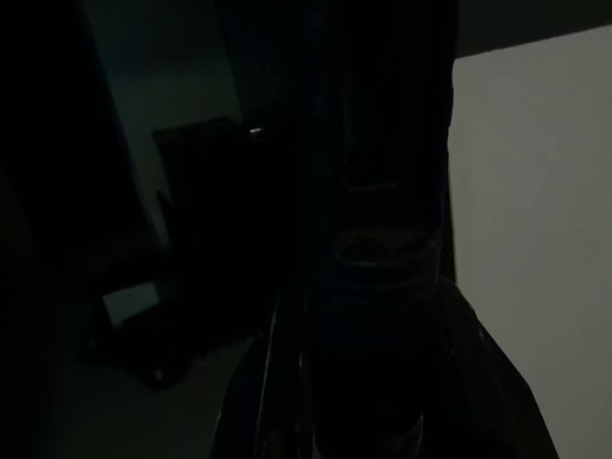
Question: How far off is point (300, 441) from whoever took this picture?
Answer: about 6.9cm

Question: what is distance between point (500, 396) and the handle at (368, 282)
Answer: about 2.6cm

Question: Depth of point (530, 400) from the viewer?
Answer: about 7.2cm

Question: Need depth of the handle at (368, 282) from the camera.
Answer: about 7.2cm

Question: Distance between point (351, 186) and point (489, 385) please
Answer: about 3.7cm

Question: If I'm looking through this camera, how far away is point (500, 396)?
Answer: about 7.2cm

Question: Any idea how far point (300, 441) is from point (530, 400)?
Answer: about 3.5cm

Question: distance from camera to point (351, 186)?
Answer: about 6.8cm

